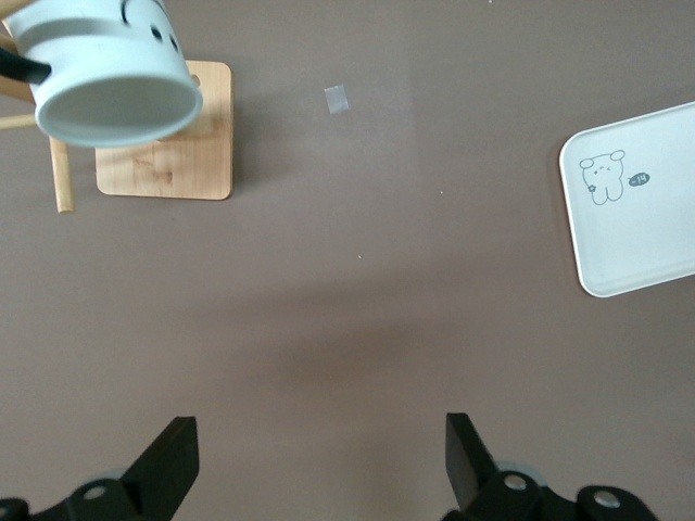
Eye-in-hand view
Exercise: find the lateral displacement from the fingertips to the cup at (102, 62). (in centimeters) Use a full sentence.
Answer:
Measured left/right from the fingertips, the cup at (102, 62) sits 12.1 cm to the left.
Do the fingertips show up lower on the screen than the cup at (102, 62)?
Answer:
Yes.
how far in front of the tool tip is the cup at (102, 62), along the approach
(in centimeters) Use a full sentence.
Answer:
The approach-axis offset between the TCP and the cup at (102, 62) is 7.0 cm.
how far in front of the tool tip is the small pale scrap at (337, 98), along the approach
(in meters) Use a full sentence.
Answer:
Along the tool axis, the small pale scrap at (337, 98) sits beyond the tool tip by 0.369 m.
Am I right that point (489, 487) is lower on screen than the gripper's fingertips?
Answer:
Yes.
